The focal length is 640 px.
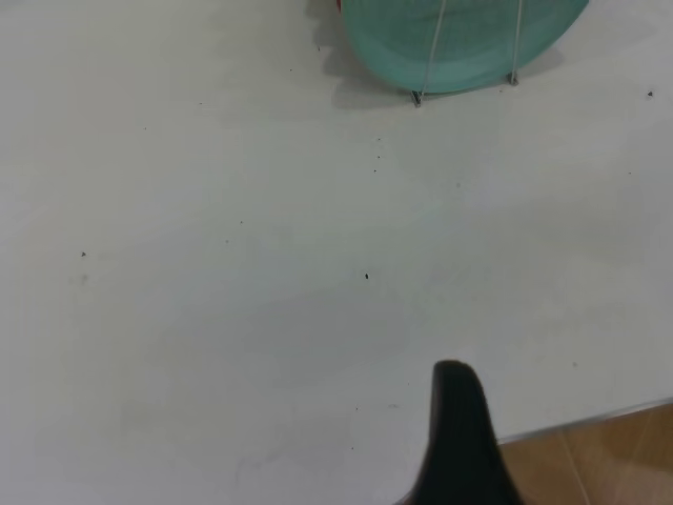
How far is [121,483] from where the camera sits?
42.0 centimetres

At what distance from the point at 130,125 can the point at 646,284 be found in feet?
1.395

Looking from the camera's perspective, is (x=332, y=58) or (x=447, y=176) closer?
(x=447, y=176)

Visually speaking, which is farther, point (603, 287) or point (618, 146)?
point (618, 146)

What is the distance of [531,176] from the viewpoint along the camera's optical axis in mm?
506

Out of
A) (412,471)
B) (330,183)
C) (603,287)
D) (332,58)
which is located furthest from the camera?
(332,58)

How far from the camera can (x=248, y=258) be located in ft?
1.599

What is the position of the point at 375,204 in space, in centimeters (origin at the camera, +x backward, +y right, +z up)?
(-50.3, 2.5, 4.3)

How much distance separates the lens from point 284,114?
547 millimetres

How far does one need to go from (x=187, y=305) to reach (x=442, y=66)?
0.919 ft

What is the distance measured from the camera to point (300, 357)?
45.0cm

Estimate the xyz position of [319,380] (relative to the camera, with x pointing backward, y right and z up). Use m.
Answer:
(-0.442, -0.017, -0.083)

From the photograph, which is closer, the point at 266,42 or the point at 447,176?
the point at 447,176

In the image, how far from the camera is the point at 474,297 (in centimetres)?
46.4

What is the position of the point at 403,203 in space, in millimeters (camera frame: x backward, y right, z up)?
(-502, 46, 44)

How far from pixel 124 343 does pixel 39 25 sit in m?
0.338

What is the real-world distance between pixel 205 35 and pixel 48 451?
1.232 ft

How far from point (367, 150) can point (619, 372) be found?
251 millimetres

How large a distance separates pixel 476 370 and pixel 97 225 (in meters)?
0.309

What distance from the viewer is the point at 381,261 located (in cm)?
48.0

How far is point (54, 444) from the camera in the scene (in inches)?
17.04

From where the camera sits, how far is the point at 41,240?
50.3cm

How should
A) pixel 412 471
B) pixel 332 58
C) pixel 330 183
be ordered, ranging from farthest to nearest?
pixel 332 58 > pixel 330 183 > pixel 412 471
